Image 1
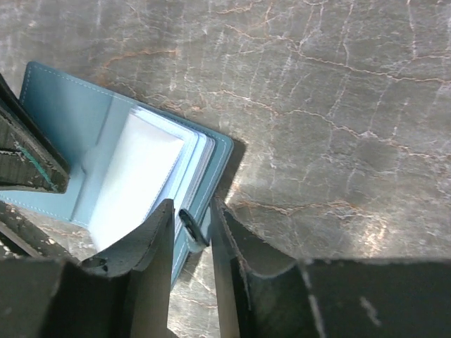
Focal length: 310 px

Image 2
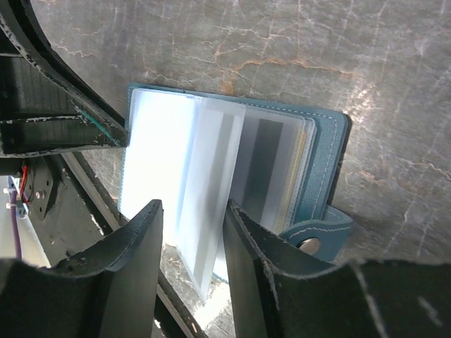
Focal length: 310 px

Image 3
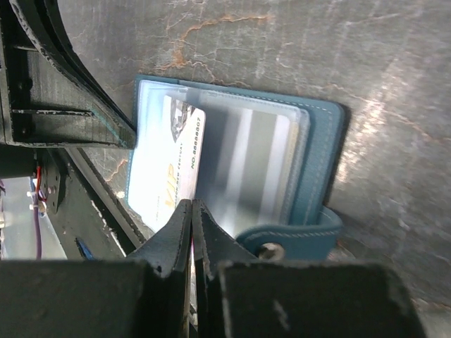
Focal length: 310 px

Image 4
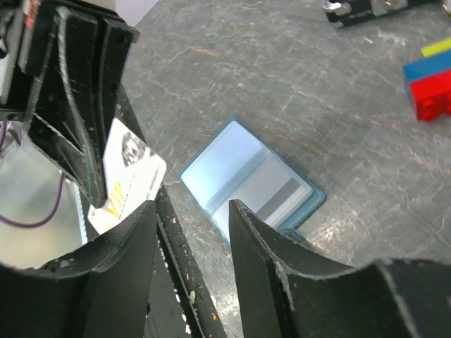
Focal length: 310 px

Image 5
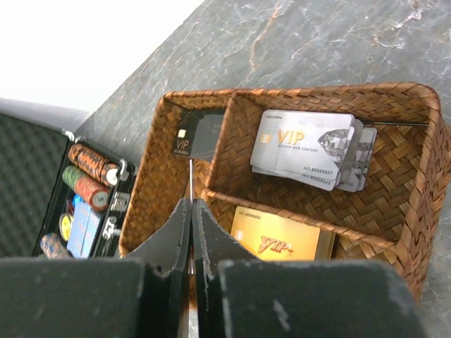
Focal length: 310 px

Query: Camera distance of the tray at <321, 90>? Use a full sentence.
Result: From the viewpoint of this photo, the tray at <321, 90> is 222 millimetres away.
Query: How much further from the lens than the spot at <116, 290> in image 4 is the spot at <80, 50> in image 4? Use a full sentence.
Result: The depth gap between the spot at <116, 290> in image 4 and the farther spot at <80, 50> in image 4 is 109 millimetres.
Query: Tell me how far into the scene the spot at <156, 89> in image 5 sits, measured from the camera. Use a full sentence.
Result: The spot at <156, 89> in image 5 is at a depth of 493 millimetres.
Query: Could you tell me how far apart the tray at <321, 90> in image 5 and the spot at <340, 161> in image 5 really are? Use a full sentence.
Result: The 3D distance between the tray at <321, 90> in image 5 and the spot at <340, 161> in image 5 comes to 62 millimetres.
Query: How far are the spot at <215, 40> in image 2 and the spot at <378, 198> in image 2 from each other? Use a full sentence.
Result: The distance of the spot at <215, 40> in image 2 from the spot at <378, 198> in image 2 is about 122 millimetres.
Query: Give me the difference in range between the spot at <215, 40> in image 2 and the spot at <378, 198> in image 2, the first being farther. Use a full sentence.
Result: The spot at <215, 40> in image 2 sits deeper in the scene than the spot at <378, 198> in image 2, by 48 millimetres.
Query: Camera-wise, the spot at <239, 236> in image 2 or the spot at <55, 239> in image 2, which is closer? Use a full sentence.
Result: Comparing the spot at <239, 236> in image 2 and the spot at <55, 239> in image 2, the smaller distance from the camera belongs to the spot at <239, 236> in image 2.
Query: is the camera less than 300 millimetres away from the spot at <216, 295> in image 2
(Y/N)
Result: Y
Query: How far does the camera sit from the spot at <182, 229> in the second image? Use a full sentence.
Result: In camera coordinates, the spot at <182, 229> in the second image has a depth of 181 millimetres.
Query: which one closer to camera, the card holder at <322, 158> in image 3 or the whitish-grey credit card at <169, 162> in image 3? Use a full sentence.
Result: Comparing the card holder at <322, 158> in image 3 and the whitish-grey credit card at <169, 162> in image 3, the smaller distance from the camera belongs to the card holder.
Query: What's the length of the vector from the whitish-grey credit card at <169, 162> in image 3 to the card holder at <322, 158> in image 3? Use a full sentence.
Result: A straight line from the whitish-grey credit card at <169, 162> in image 3 to the card holder at <322, 158> in image 3 would be 92 millimetres long.
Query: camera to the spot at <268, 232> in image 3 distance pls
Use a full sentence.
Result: From where the picture was taken, the spot at <268, 232> in image 3 is about 113 millimetres away.
